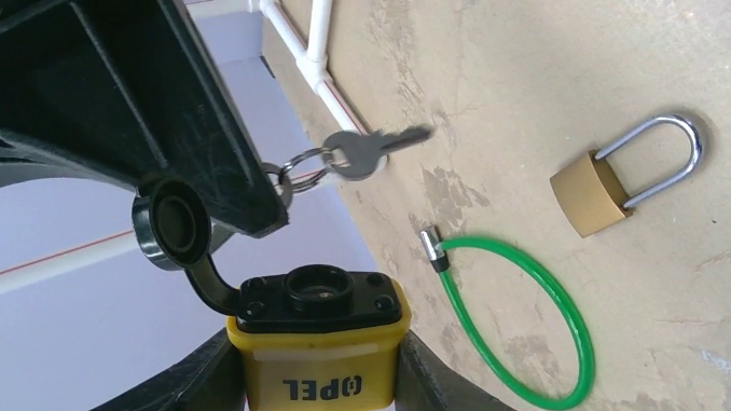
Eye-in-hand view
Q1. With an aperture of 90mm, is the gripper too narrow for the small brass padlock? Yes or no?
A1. No

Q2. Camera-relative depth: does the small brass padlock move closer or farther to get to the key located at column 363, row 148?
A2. Closer

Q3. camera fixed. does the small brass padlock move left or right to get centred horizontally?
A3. Left

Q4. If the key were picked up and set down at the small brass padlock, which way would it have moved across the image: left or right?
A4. Right

